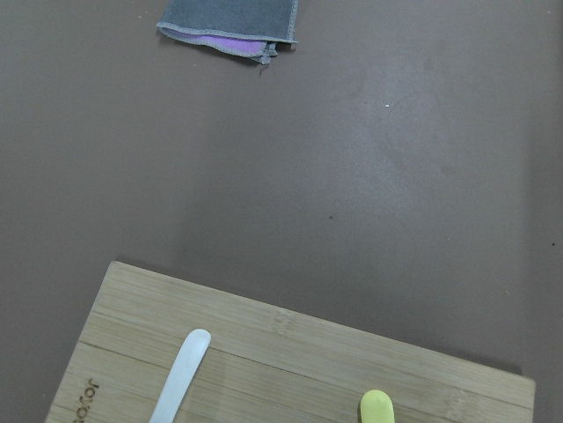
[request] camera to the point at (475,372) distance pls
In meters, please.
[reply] 0.289 m.
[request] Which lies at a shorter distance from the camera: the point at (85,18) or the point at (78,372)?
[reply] The point at (78,372).
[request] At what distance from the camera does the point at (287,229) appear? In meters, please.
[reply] 0.343 m.
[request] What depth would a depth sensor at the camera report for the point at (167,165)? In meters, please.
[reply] 0.364 m.
